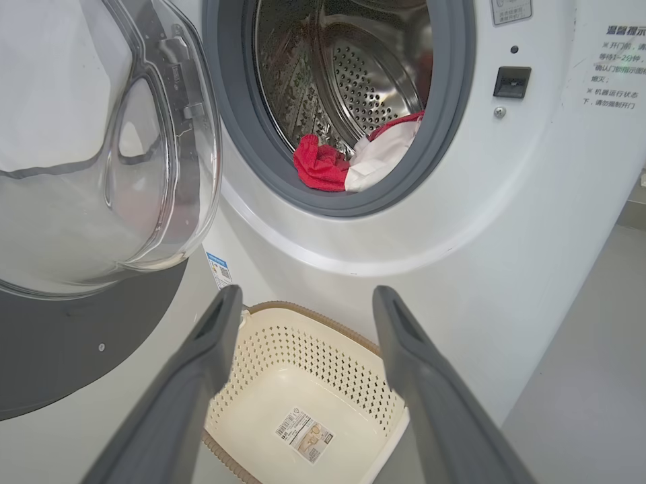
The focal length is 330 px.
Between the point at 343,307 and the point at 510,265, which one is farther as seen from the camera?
the point at 343,307

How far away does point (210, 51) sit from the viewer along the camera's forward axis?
1.451ft

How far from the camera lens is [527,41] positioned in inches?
10.34

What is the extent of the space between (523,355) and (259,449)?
1.335 feet

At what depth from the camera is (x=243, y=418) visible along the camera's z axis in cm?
54.2

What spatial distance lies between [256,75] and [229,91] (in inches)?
2.77

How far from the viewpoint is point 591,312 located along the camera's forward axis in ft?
2.36

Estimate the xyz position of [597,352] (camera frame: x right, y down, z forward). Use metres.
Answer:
(0.524, 0.211, 0.638)

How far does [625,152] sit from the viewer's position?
244 mm

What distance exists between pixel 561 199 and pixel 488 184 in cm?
6.1

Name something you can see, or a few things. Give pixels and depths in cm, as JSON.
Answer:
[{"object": "basket", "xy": [303, 350], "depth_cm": 59.2}, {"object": "clothes", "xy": [337, 165], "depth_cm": 52.4}]

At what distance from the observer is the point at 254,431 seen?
523mm

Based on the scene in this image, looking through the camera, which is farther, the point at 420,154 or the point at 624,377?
the point at 624,377

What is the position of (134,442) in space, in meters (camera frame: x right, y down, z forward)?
(-0.034, 0.037, 0.054)

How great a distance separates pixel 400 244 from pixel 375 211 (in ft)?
0.17

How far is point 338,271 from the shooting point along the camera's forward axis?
485 mm

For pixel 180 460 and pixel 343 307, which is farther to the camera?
pixel 343 307

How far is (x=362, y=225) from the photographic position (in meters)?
0.44
